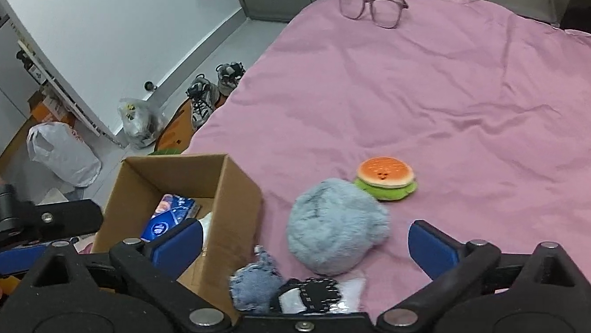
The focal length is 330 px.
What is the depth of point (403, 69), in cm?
44.5
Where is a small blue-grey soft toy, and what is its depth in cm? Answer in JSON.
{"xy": [257, 282], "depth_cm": 29.3}
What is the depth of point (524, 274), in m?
0.07
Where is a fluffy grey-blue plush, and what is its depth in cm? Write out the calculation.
Pixel: (335, 227)
Opposite edges: (297, 260), (369, 193)
Size in pixels = sqrt((369 - 297)**2 + (260 - 193)**2) = 98 px
True size ~ 8.8 cm
Distance = focal length * true size / size in pixels = 330 * 8.8 / 98 = 29.6 cm
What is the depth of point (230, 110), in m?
0.50
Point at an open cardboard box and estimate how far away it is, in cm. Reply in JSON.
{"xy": [238, 200], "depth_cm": 31.9}
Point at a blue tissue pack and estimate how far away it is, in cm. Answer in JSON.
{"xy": [167, 216], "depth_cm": 37.2}
